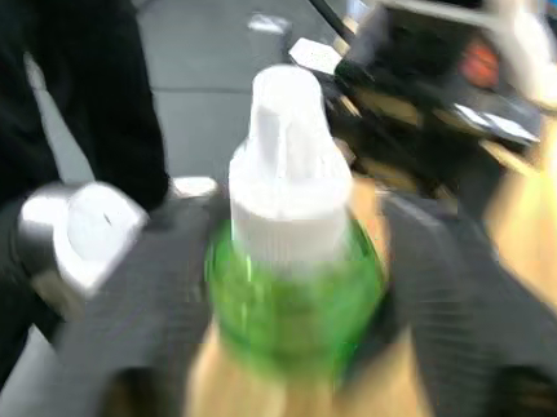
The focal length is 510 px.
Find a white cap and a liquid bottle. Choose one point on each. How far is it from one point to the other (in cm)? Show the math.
White cap: pixel (290, 182), depth ≈ 8.0 cm
Liquid bottle: pixel (295, 274), depth ≈ 8.8 cm
Gap across the image ≈ 1.6 cm
Depth gap = 8.8 - 8.0 = 0.8 cm
Straight-line distance = sqrt(gap across the image^2 + depth gap^2) = sqrt(1.6^2 + 0.8^2) = 1.8 cm
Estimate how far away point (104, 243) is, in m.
0.352
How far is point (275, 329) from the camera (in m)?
0.095
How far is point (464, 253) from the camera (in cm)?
7.4
